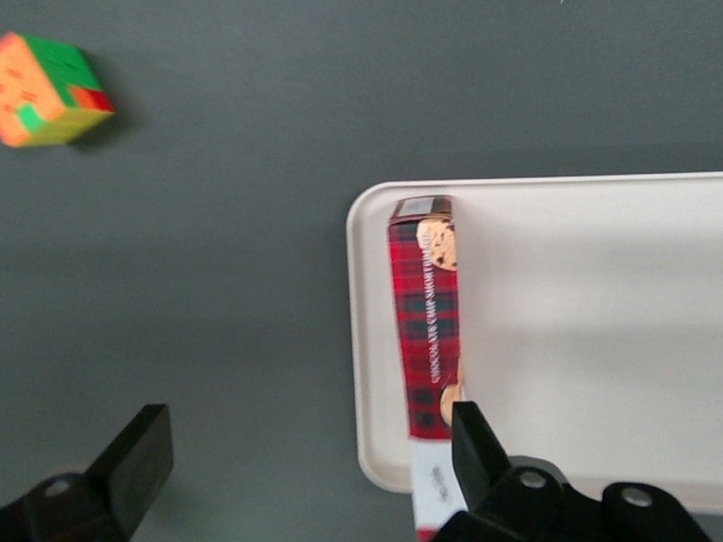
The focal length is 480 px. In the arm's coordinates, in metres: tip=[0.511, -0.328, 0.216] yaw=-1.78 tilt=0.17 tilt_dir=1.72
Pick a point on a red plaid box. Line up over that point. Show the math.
Red plaid box: pixel (427, 318)
Spot straight below the gripper: (368, 259)
Offset right in the image: about 0.042 m
Offset up in the image: about -0.013 m
Image right, in the arm's axes = (cos(yaw), sin(yaw)) = (cos(-1.78), sin(-1.78)) = (-0.208, -0.978)
Image up, in the arm's axes = (-sin(yaw), cos(yaw)) = (0.978, -0.208)
Move = offset right * image right + offset up * image up = 0.042 * (-0.208, -0.978) + (-0.013) * (0.978, -0.208) = (-0.021, -0.038) m
New position = tip + move = (0.511, -0.328) + (-0.021, -0.038) = (0.490, -0.366) m
Distance to move = sqrt((-0.021)^2 + (-0.038)^2) = 0.043 m
Lined up to begin with (within 0.02 m)? 0.043 >= 0.02, so no
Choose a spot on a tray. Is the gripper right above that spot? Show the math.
Tray: pixel (589, 318)
Spot straight below the gripper: (368, 259)
Offset right in the image: about 0.159 m
Offset up in the image: about -0.040 m
Image right, in the arm's axes = (cos(yaw), sin(yaw)) = (cos(-1.78), sin(-1.78)) = (-0.208, -0.978)
Image up, in the arm's axes = (-sin(yaw), cos(yaw)) = (0.978, -0.208)
Move = offset right * image right + offset up * image up = 0.159 * (-0.208, -0.978) + (-0.040) * (0.978, -0.208) = (-0.072, -0.147) m
New position = tip + move = (0.511, -0.328) + (-0.072, -0.147) = (0.439, -0.475) m
Distance to move = sqrt((-0.072)^2 + (-0.147)^2) = 0.164 m
Lined up (within 0.02 m)? 0.164 >= 0.02, so no
